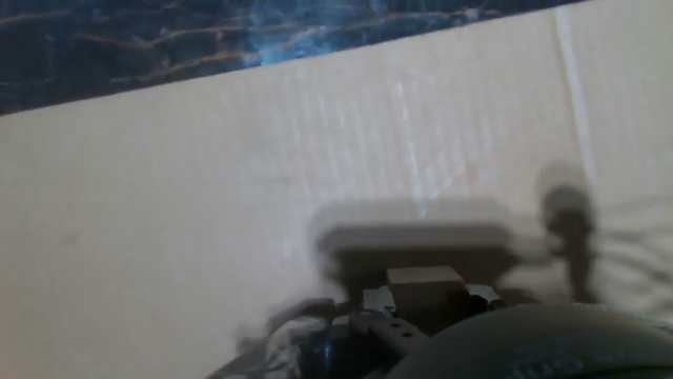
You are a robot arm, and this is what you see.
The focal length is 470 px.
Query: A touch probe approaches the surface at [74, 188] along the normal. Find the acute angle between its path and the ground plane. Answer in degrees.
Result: around 89 degrees
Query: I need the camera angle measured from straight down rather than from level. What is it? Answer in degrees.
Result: around 1 degree
